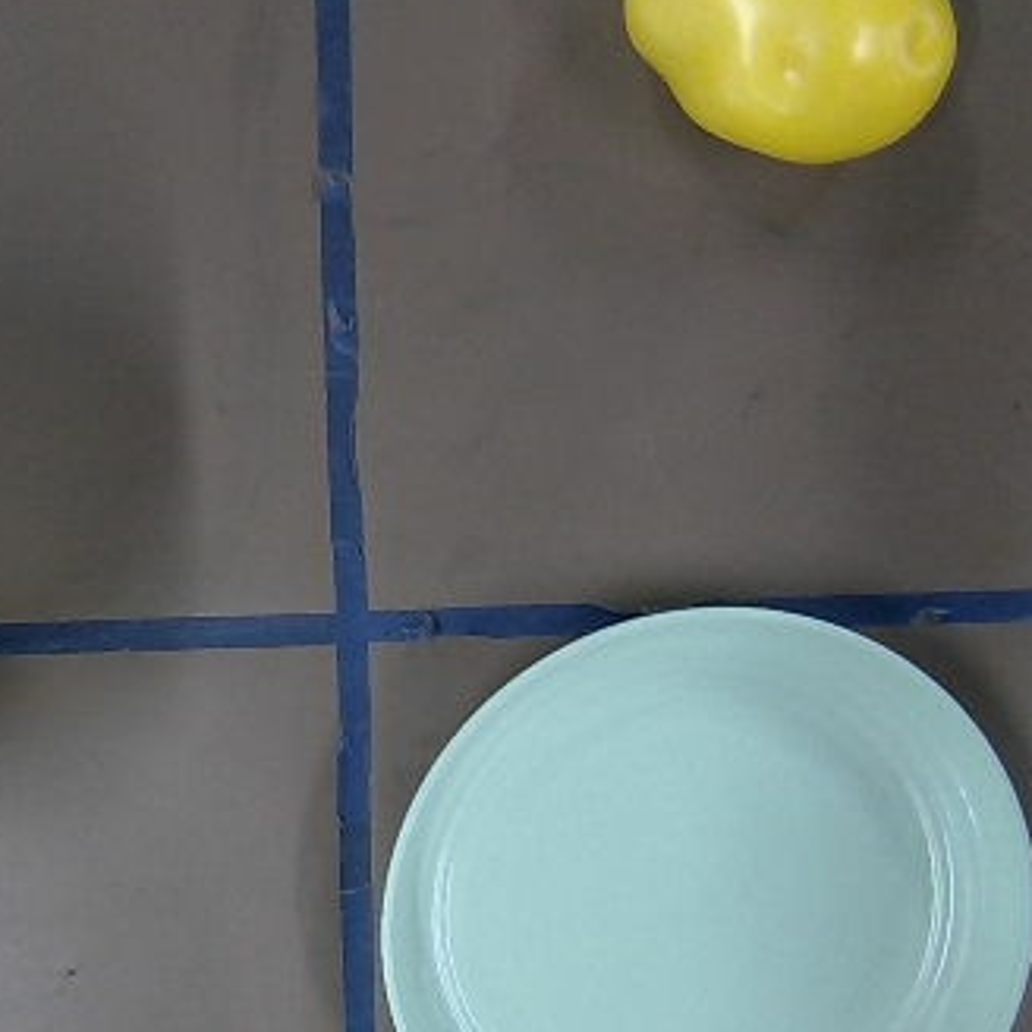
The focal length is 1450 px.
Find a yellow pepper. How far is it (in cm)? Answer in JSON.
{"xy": [813, 73], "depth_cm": 38.2}
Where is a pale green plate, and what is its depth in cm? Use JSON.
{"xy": [706, 910], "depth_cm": 46.3}
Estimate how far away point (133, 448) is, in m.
0.44
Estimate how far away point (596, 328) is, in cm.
43.7
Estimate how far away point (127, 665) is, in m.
0.46
